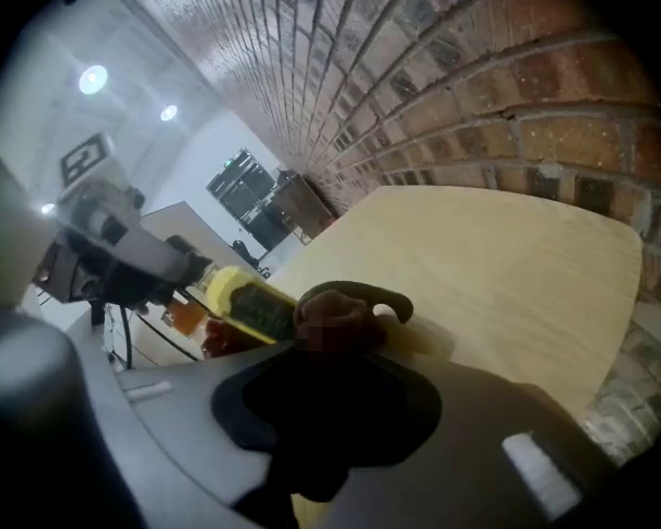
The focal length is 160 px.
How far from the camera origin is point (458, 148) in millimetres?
184

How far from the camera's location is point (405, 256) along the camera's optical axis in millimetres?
223

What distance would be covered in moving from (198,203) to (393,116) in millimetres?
5983

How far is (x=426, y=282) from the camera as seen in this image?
0.17 metres

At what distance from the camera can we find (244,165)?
420.3cm

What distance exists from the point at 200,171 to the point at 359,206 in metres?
5.81

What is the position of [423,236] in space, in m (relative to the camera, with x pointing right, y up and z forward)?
(0.138, 0.041, 0.225)

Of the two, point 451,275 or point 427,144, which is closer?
point 451,275

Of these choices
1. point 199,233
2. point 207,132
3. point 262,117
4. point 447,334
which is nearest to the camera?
point 447,334

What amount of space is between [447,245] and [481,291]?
0.08 meters

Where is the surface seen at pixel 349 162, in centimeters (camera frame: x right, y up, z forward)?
(7.4, 40.9, 59.4)

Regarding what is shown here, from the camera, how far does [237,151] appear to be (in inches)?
155.69

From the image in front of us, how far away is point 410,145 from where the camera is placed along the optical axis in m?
0.27

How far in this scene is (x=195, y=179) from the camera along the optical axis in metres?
3.83

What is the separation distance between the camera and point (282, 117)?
778 mm

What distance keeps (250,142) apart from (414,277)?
576.4cm

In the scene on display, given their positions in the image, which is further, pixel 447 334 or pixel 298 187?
pixel 298 187

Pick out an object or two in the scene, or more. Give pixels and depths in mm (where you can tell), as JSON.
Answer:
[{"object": "yellow bottle", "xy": [248, 305]}, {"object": "brown cloth", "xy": [335, 316], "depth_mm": 94}]
